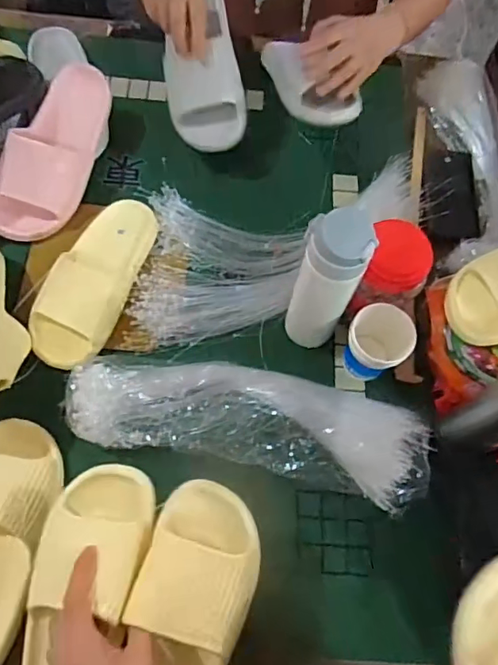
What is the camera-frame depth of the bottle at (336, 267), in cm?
59.1
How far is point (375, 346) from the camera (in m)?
0.605
